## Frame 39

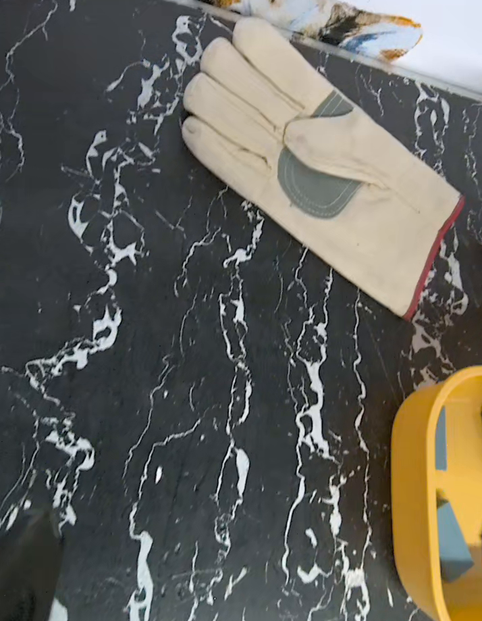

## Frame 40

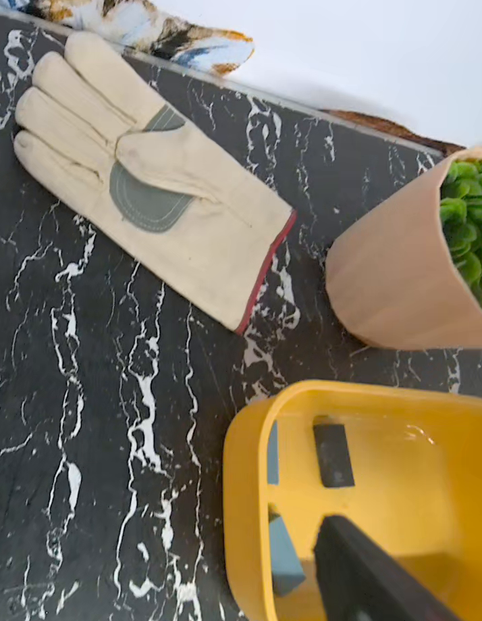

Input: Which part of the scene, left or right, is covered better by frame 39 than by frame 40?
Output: left
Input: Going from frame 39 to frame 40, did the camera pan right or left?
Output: right
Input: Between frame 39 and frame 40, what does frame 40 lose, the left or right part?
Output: left
